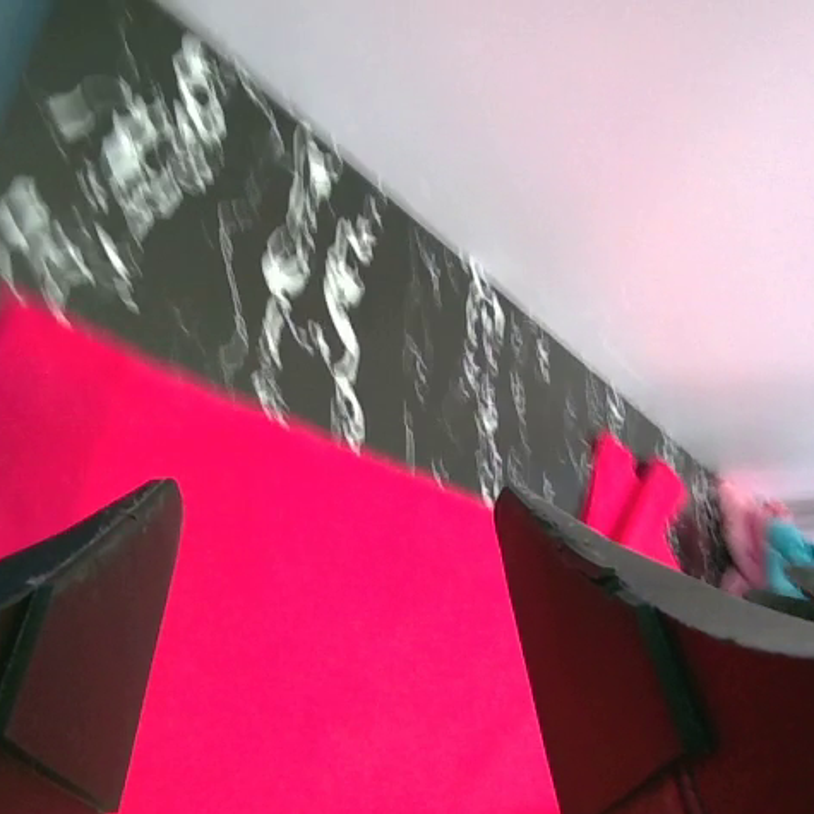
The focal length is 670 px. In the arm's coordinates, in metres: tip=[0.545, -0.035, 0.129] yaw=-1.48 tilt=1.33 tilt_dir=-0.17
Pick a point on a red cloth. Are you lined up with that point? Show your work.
Red cloth: pixel (338, 677)
Spot straight below the gripper: (88, 551)
Gap right in the picture ≈ 0.122 m
Gap up in the picture ≈ -0.040 m
Picture right, in the arm's axes = (cos(yaw), sin(yaw)) = (cos(-1.48), sin(-1.48)) = (0.091, -0.996)
Picture up, in the arm's axes = (-sin(yaw), cos(yaw)) = (0.996, 0.091)
Move = gap right * picture right + gap up * picture up = 0.122 * (0.091, -0.996) + (-0.040) * (0.996, 0.091) = (-0.029, -0.125) m
Goal = tip + move = (0.545, -0.035) + (-0.029, -0.125) = (0.516, -0.160) m
Distance to move = sqrt((-0.029)^2 + (-0.125)^2) = 0.128 m
Lined up (within 0.02 m)? 0.128 >= 0.02, so no
